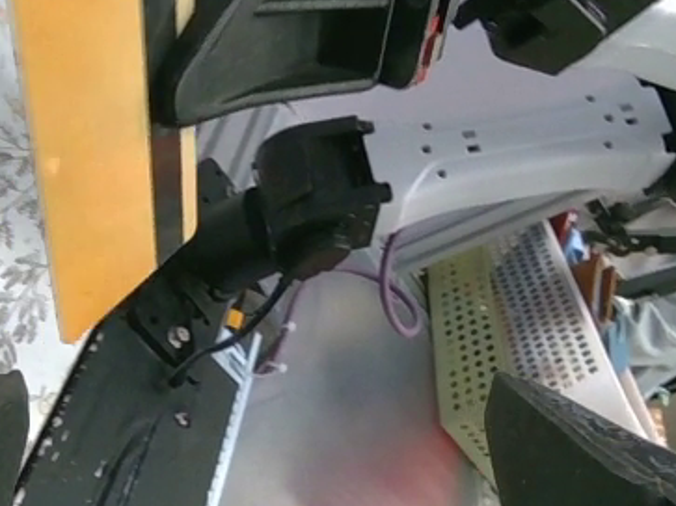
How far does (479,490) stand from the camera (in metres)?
0.90

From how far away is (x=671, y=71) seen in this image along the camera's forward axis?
1.408 feet

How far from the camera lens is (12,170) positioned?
45.6 centimetres

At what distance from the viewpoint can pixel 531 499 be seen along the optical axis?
12.4cm

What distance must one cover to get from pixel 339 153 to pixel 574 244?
1.610ft

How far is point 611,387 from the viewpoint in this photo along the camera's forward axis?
0.77 meters

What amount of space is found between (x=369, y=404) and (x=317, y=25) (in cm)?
56.5

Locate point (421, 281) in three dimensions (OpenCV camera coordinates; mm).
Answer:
(101, 37, 1008)

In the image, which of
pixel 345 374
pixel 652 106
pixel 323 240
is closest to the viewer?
pixel 323 240

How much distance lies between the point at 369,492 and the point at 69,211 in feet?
1.88

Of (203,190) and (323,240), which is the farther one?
(203,190)

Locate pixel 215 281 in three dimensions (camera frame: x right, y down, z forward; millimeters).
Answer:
(-86, 20, 553)

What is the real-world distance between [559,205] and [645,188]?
0.31 m

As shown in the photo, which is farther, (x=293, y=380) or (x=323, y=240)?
(x=293, y=380)

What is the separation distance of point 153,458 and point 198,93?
331 mm

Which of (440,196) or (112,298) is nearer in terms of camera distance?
(112,298)

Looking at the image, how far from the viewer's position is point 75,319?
166mm

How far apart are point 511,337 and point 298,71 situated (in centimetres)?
70.3

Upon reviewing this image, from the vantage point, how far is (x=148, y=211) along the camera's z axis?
18.4 cm

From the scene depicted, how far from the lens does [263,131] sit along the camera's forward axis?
0.77 metres

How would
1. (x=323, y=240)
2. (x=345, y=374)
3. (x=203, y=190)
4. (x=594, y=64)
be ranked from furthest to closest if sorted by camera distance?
1. (x=345, y=374)
2. (x=203, y=190)
3. (x=323, y=240)
4. (x=594, y=64)

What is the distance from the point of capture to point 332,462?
0.64 metres

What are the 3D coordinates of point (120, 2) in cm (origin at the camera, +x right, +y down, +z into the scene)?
(-4.2, -4.8, 15.2)
